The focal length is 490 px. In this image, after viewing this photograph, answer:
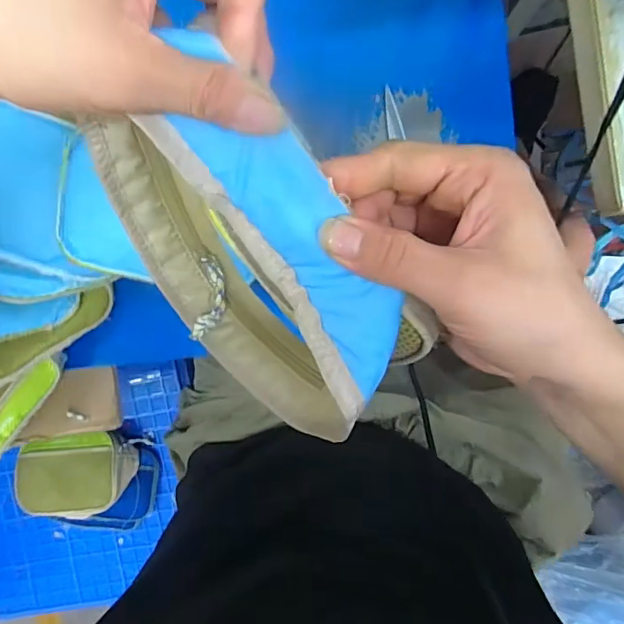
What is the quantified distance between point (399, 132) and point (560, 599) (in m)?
0.87

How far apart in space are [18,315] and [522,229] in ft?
1.45

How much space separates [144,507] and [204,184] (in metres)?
0.80

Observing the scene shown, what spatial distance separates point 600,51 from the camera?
404 millimetres

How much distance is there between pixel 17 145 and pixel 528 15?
621 millimetres

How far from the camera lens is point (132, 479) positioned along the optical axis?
0.83 meters

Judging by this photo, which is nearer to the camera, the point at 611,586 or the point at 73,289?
the point at 73,289

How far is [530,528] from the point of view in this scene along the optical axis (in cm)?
51.0

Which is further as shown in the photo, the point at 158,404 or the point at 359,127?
the point at 158,404

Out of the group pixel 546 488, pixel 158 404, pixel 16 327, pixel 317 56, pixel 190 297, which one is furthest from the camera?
pixel 158 404

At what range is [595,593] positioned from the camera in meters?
0.87

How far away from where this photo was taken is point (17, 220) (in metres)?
0.47

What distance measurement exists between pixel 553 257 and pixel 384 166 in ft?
0.25

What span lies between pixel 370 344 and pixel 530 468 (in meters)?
0.36

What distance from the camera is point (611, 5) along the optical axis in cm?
39.8

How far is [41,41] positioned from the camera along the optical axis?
153mm

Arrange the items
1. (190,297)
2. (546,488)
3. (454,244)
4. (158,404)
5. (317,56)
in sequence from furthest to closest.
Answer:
1. (158,404)
2. (317,56)
3. (546,488)
4. (190,297)
5. (454,244)

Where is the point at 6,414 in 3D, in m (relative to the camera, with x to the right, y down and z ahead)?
(-0.313, 0.105, 0.491)

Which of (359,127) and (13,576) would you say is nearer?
(359,127)

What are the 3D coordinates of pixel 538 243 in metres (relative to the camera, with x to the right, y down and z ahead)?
(0.088, -0.027, 0.195)

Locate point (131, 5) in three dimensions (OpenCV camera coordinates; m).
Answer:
(-0.062, -0.104, 0.166)

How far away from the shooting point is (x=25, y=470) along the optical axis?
0.81 metres

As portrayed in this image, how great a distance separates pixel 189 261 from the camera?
33.7 cm
